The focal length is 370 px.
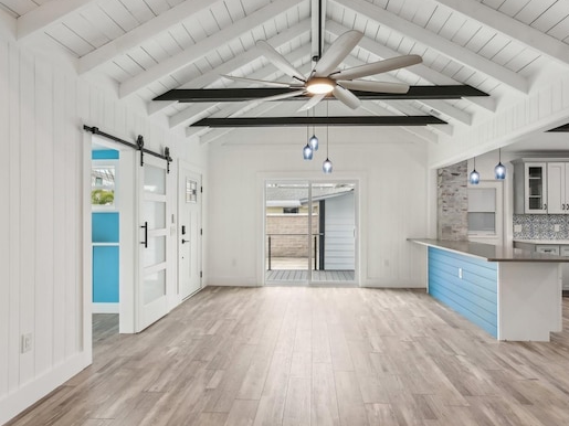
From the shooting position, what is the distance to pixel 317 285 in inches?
282

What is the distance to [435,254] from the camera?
6330 mm

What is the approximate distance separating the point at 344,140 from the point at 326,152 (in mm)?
409

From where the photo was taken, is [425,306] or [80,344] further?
[425,306]

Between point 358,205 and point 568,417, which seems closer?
point 568,417

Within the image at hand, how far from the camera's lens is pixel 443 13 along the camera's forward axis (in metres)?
3.39

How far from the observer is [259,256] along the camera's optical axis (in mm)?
7284

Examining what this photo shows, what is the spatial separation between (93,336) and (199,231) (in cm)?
281

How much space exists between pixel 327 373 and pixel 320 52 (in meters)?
3.78

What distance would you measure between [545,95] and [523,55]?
43 cm

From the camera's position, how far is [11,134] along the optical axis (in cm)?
264

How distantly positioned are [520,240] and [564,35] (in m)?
4.79

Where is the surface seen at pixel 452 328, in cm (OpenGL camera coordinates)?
(205, -141, -449)

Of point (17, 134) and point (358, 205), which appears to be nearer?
point (17, 134)

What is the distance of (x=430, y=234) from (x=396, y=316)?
2530 millimetres

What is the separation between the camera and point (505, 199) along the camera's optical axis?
6949mm

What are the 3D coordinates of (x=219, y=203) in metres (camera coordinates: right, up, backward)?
(-1.26, 0.18, -7.37)

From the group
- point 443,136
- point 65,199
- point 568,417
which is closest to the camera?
point 568,417

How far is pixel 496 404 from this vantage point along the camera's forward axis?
264cm

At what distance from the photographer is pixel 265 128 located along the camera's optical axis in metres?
7.31

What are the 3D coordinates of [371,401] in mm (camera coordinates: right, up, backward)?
(639, -1371, -2711)

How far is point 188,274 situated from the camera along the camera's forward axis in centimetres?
636

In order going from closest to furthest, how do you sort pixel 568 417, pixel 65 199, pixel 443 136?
pixel 568 417
pixel 65 199
pixel 443 136
